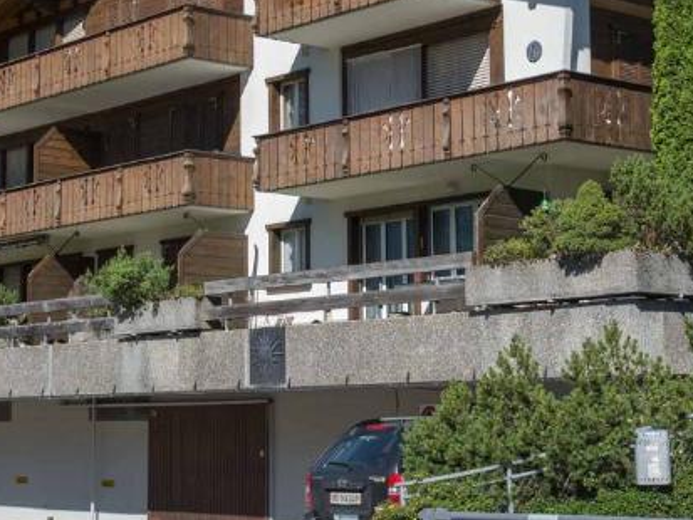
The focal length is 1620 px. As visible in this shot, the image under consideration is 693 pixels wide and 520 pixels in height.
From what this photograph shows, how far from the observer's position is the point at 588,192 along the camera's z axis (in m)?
18.4

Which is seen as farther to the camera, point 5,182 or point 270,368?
point 5,182

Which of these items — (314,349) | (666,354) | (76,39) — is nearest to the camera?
(666,354)

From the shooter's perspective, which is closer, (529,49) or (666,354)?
(666,354)

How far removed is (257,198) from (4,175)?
1003 centimetres

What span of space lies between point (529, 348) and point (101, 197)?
13.9m

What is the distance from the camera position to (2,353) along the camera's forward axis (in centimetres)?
2671

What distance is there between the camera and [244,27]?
28780mm

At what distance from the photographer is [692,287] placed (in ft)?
58.6

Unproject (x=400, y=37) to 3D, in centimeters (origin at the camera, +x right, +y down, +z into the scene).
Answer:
(87, -360, 2607)

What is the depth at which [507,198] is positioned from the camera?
2223 centimetres

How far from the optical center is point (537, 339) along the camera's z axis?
711 inches

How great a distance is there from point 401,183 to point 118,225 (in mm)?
7114

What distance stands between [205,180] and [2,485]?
7.53 metres

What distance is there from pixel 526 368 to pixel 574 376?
1.96 ft

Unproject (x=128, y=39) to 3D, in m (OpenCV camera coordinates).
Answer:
(-3.97, -4.02, 29.25)

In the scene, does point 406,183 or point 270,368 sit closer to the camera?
point 270,368

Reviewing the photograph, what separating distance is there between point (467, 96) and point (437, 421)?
26.4 ft

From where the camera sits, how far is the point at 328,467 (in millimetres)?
18254

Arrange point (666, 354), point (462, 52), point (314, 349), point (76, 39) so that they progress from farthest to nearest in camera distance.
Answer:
point (76, 39), point (462, 52), point (314, 349), point (666, 354)

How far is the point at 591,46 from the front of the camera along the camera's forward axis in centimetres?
2398

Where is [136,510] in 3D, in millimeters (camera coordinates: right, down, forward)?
(-3513, 4188, 27352)

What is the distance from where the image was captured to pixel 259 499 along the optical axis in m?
24.8
